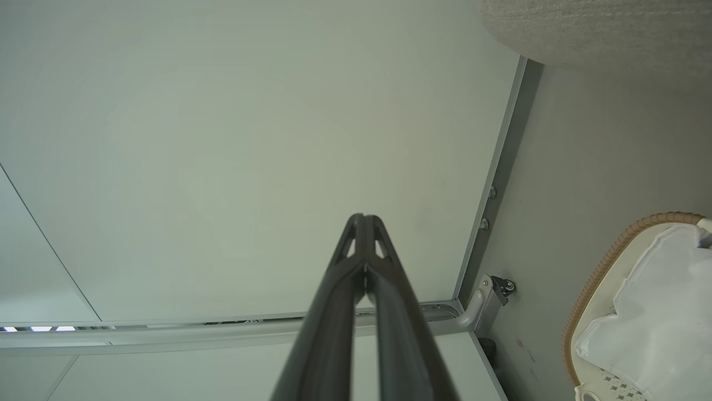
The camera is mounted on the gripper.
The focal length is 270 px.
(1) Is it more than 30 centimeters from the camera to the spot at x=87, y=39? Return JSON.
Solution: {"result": true}
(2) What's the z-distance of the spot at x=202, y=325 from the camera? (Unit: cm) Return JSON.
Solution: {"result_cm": 79.1}
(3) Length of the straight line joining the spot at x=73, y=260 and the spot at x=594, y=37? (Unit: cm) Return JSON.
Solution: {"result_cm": 109.7}
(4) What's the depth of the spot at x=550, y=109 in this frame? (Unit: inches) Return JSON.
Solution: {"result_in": 23.3}
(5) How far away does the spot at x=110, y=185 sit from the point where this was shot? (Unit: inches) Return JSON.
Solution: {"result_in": 24.4}
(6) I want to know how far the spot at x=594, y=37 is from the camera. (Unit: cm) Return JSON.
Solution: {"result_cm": 17.9}
